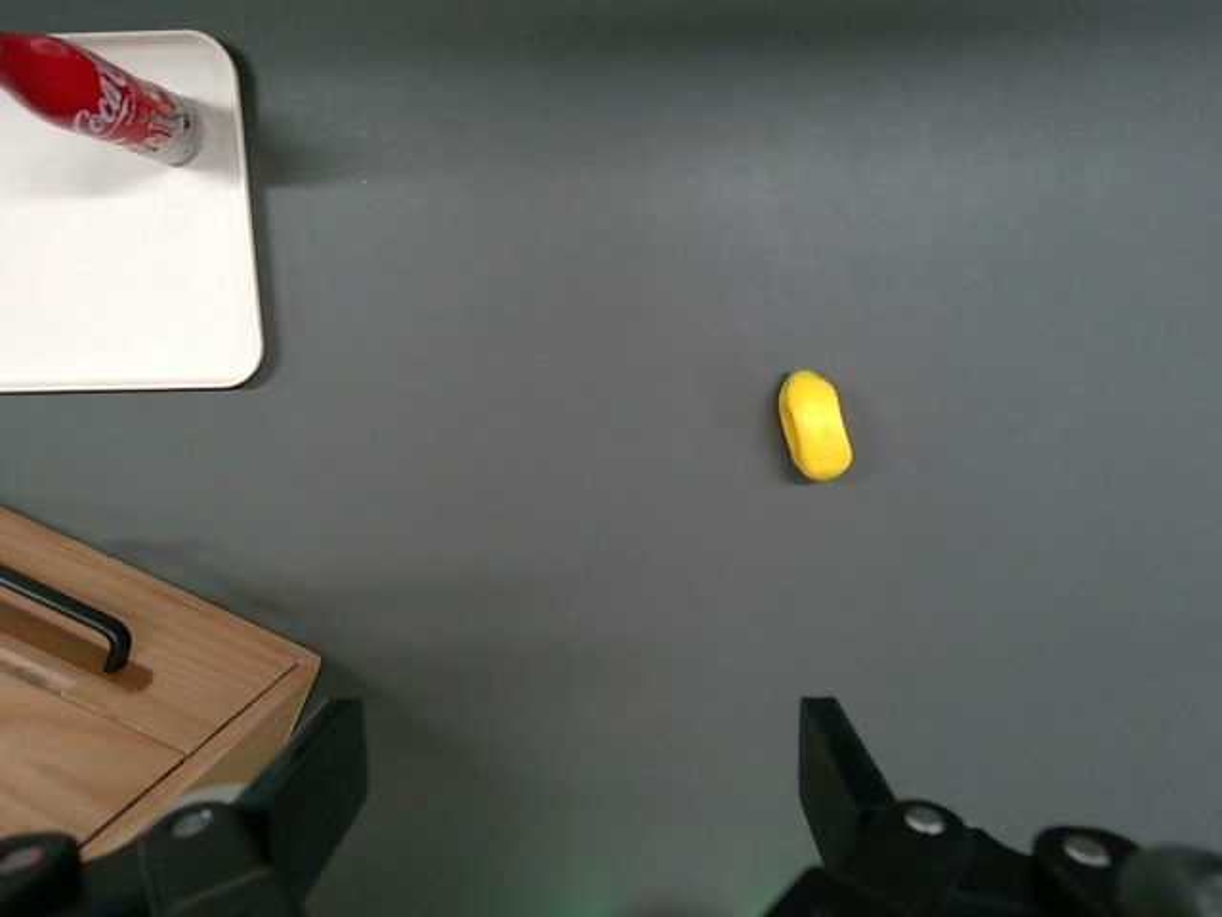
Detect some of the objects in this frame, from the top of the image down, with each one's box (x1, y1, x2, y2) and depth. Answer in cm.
1. white tray: [0, 31, 263, 392]; 57.4 cm
2. red Coca-Cola bottle: [0, 32, 200, 164]; 43.5 cm
3. yellow object: [779, 369, 853, 481]; 54.0 cm
4. wooden drawer box: [0, 508, 319, 856]; 50.2 cm

